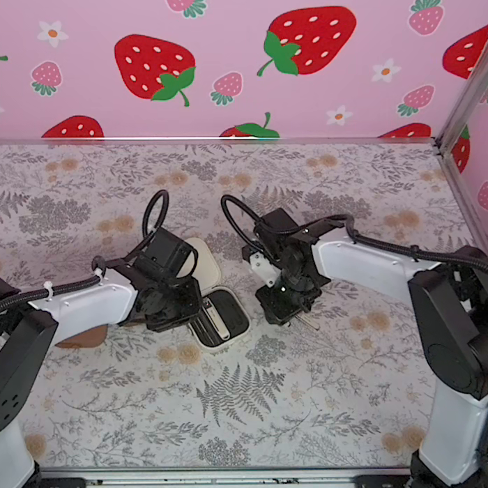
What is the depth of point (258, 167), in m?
1.184
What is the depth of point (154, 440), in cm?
81.4
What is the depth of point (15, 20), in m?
1.022
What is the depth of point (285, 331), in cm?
92.7
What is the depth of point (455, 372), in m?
0.516
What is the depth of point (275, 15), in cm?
101.8
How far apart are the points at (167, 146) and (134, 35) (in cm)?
28.3
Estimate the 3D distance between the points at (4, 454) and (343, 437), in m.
0.528
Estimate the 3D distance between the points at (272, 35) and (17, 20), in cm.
52.3
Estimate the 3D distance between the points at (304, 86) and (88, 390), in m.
0.780
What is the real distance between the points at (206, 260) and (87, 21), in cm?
53.7
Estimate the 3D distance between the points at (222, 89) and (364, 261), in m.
0.642
